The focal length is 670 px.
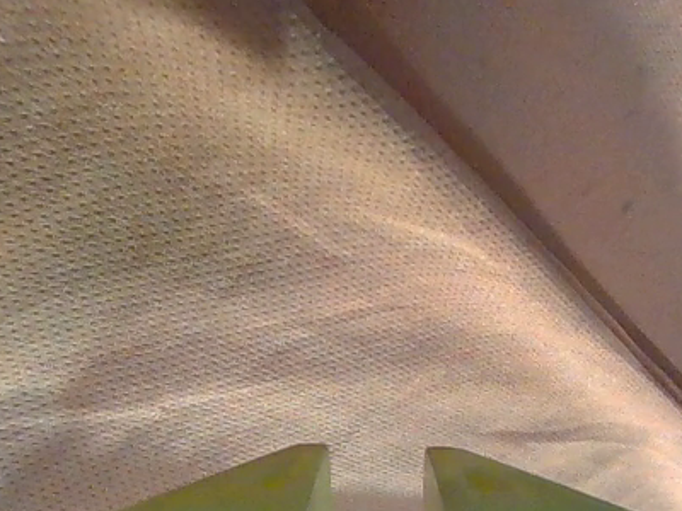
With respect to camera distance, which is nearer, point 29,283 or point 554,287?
point 29,283

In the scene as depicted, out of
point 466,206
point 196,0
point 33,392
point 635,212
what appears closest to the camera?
point 196,0

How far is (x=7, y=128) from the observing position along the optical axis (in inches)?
3.35

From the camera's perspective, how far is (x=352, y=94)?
0.341ft

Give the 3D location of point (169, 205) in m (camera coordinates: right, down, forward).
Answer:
(-0.026, -0.008, 0.101)

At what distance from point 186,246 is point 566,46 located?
7.6cm

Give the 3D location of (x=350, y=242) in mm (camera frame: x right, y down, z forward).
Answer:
(2, -2, 120)

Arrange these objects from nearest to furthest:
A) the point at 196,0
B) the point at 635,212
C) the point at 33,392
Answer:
the point at 196,0
the point at 33,392
the point at 635,212

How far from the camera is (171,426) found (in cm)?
12.5

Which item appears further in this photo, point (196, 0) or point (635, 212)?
point (635, 212)

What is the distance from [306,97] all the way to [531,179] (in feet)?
0.18

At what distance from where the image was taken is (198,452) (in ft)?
0.43

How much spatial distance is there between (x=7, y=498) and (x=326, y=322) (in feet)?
0.21

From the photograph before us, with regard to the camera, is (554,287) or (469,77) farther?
(554,287)

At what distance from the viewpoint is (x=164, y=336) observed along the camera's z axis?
114 mm

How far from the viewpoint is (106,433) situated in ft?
0.39

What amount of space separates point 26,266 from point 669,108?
0.13m

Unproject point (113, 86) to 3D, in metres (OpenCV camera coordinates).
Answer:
(-0.030, -0.022, 0.088)

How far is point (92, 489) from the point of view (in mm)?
125

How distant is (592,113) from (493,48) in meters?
0.03

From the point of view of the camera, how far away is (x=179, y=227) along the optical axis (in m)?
0.10

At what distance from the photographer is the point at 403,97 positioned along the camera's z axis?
0.356 feet
